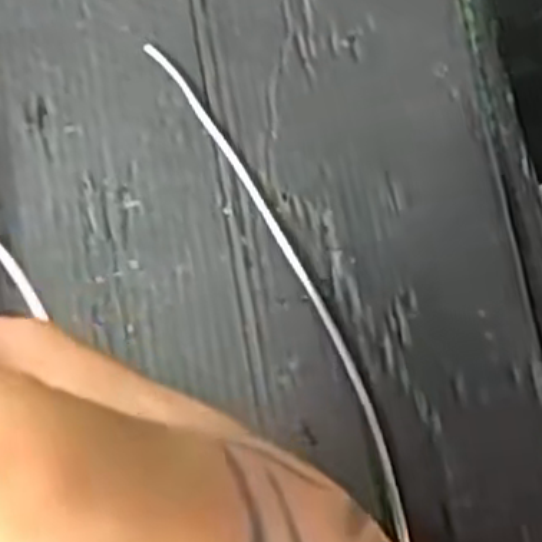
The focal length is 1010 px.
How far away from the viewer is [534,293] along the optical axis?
250mm

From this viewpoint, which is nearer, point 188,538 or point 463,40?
point 188,538

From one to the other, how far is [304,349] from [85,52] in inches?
3.77

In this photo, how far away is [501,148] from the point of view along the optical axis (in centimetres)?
25.9

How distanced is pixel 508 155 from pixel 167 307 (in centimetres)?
9.4

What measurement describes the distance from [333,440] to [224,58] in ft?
0.330

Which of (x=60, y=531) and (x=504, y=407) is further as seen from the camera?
(x=504, y=407)

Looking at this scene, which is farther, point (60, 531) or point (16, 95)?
point (16, 95)

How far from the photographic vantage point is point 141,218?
249mm

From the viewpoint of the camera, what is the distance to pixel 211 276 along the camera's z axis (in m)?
0.246

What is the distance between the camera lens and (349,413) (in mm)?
240

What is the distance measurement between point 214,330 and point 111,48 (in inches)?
3.12

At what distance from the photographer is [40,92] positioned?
0.839ft

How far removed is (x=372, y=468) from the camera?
0.778 feet

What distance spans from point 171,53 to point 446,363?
0.342 ft

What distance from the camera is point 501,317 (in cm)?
24.5

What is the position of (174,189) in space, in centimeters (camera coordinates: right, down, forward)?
(-2.4, -2.0, 25.1)

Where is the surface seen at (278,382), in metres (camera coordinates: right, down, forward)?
(0.002, 0.026, 0.241)

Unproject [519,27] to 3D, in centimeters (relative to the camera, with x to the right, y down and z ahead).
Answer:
(10.1, -10.0, 41.9)

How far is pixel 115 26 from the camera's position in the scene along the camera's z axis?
260 mm

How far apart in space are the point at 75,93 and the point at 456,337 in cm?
11.3
